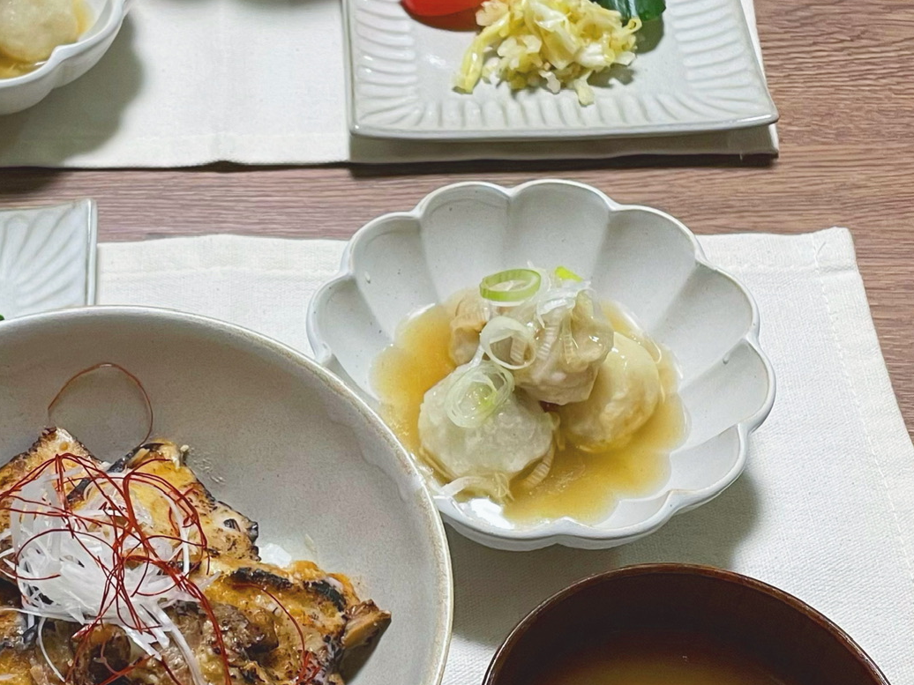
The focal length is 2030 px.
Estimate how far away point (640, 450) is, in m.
0.584
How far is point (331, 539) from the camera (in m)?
0.525
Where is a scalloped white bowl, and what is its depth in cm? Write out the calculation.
Location: (616, 275)
Edges: (354, 237), (767, 413)
Span in pixels = √((767 - 354)² + (413 - 237)²) = 449 px
True span ≈ 13.4 cm
Distance from the camera = focal length × true span / span in pixels = 2030 × 13.4 / 449 = 60.6 cm
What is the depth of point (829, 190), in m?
0.668
